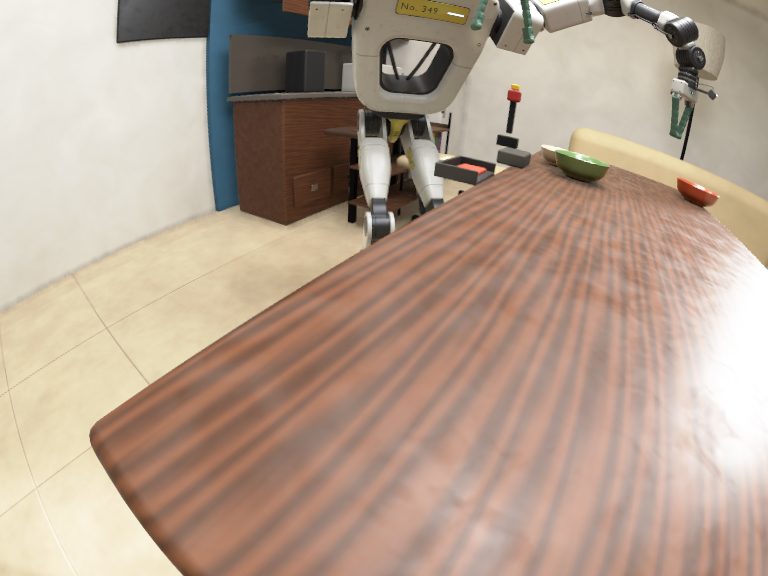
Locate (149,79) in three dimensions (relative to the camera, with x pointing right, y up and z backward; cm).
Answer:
(-152.2, 135.3, -164.3)

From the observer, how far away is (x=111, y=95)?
1471mm

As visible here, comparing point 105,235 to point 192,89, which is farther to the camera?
point 192,89

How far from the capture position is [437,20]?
0.794 meters

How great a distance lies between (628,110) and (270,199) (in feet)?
11.077

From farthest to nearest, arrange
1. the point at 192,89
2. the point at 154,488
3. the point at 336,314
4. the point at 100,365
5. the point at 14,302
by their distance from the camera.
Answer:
the point at 192,89
the point at 14,302
the point at 100,365
the point at 336,314
the point at 154,488

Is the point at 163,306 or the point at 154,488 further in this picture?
the point at 163,306

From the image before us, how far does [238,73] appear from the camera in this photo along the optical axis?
1.969 metres

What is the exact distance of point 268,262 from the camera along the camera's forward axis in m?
1.888

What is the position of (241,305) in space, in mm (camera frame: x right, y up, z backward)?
(-657, -81, -1532)

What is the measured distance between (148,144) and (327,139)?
127.4 centimetres

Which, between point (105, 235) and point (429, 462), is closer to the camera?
point (429, 462)

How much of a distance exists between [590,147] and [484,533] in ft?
8.790

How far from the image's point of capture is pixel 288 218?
7.577ft

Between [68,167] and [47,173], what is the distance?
0.478 feet

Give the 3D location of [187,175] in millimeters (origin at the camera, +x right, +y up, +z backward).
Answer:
(-1443, 826, -2216)

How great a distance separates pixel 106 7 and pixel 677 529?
2.739 metres

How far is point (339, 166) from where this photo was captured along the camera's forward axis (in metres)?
2.535

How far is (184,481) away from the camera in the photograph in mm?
124

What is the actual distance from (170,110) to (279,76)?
866 mm

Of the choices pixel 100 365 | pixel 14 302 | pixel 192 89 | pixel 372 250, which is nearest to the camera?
pixel 372 250

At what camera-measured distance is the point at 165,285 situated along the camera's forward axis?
1619mm

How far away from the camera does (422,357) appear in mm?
209
